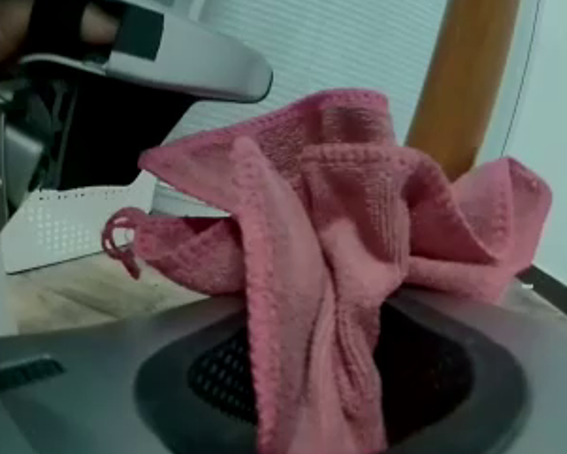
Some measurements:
Question: Give the depth of the point at (232, 44) relative to the camera. (in cm) Tell me briefly.
Answer: Roughly 9.9 centimetres from the viewpoint.

Question: Say whether the point at (178, 162) sits closer to the lens than the point at (309, 31) does. (Y/N)
Answer: Y.

Question: If you measured straight from the point at (147, 40) to the point at (515, 140) with a ruler, what would you get in cm? Tell me briefly.
Answer: About 108.5 centimetres.

Question: Tell me if the point at (515, 140) is beyond 50 centimetres from the camera. (Y/N)
Answer: Y.

Question: Out of the point at (147, 40) and the point at (253, 95), which is closer in? Tell me briefly.
Answer: The point at (147, 40) is closer to the camera.

Question: Camera distance of the point at (360, 161) in cm? Tell me briefly.
Answer: Roughly 7.6 centimetres.

